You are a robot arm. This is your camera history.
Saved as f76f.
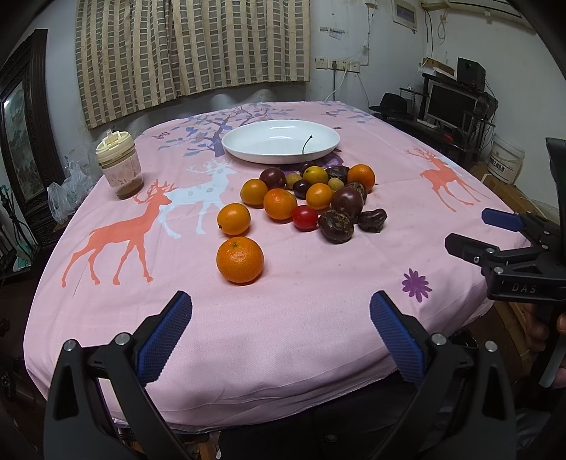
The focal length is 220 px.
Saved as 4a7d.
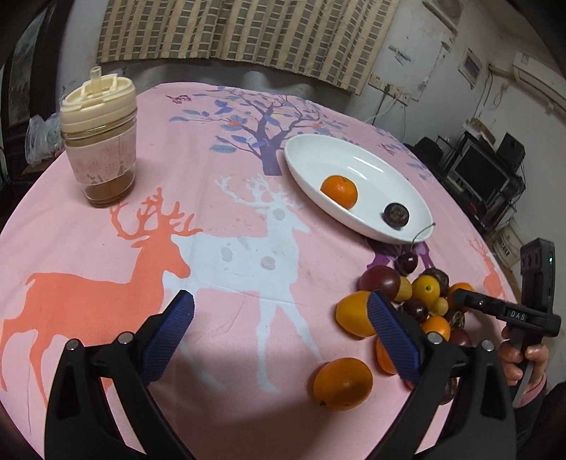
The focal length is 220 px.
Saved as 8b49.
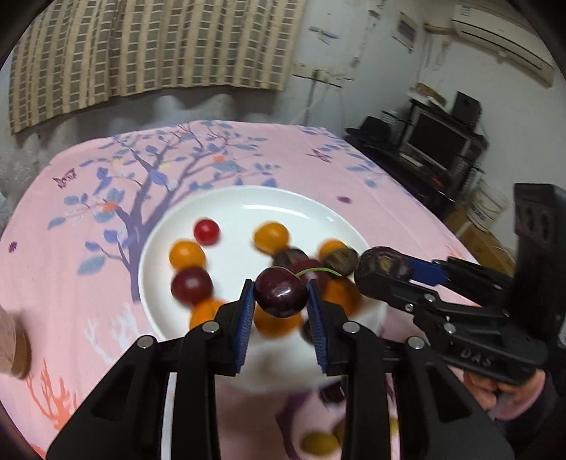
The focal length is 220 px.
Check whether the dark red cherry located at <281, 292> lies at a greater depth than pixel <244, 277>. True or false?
false
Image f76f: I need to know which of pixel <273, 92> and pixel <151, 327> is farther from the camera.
pixel <273, 92>
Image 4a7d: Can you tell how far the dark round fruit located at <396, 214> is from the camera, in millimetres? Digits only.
259
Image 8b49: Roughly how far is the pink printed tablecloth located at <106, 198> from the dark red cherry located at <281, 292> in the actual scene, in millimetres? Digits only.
329
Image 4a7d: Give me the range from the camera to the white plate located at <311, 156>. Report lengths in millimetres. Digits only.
343
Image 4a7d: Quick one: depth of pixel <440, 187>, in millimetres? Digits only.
503
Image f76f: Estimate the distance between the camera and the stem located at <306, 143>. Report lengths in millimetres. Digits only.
470
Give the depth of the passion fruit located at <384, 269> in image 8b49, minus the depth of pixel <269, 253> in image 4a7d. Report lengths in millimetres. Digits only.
-56
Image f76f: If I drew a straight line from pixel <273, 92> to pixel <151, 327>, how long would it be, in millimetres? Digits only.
1429
